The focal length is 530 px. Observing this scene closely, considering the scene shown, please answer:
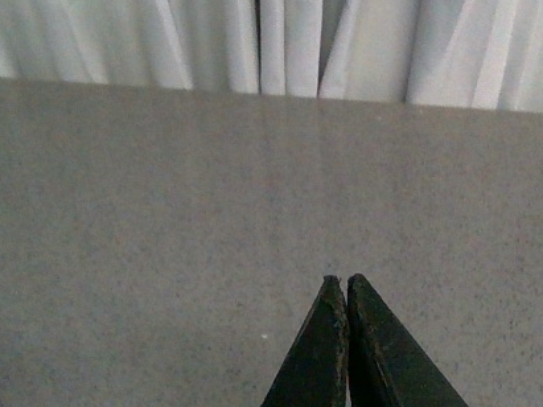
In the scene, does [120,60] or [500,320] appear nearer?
[500,320]

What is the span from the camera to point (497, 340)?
13.31 inches

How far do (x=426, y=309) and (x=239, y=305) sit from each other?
0.129 metres

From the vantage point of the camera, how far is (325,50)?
23.45 inches

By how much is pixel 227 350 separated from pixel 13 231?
0.229 metres

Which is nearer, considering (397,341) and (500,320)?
(397,341)

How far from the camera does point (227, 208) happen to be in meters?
0.465

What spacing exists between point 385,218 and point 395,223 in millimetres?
10

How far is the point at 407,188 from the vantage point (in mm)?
472

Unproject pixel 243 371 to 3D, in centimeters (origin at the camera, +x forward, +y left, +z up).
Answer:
(33.4, 1.7, -10.4)

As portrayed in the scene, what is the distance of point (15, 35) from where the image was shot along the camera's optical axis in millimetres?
702

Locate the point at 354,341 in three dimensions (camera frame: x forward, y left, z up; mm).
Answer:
(85, -13, -22)

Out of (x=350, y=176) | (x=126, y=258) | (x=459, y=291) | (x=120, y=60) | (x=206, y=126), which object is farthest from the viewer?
(x=120, y=60)

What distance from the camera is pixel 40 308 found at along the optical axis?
38.7 cm

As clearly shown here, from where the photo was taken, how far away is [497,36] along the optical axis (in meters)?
0.517

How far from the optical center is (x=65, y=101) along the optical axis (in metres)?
0.653

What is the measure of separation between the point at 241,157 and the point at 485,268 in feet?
0.836

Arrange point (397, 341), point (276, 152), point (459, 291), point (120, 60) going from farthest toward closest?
point (120, 60)
point (276, 152)
point (459, 291)
point (397, 341)

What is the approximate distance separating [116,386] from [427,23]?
44.2 cm

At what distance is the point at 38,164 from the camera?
54.0 cm

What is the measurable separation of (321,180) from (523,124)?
240 mm

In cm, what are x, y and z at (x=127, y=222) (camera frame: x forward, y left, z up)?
(45.8, 12.2, -1.6)

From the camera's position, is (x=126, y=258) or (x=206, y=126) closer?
(x=126, y=258)
